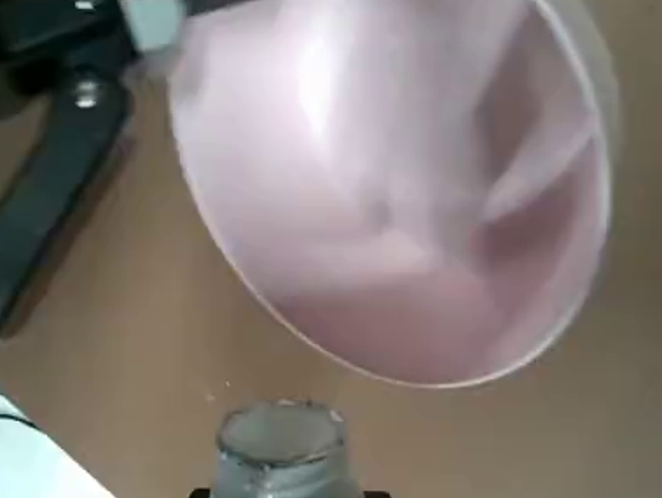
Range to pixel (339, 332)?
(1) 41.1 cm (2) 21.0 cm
2
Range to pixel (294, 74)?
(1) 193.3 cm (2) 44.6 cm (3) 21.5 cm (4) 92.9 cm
3
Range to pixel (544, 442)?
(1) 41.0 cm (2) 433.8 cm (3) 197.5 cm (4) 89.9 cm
1
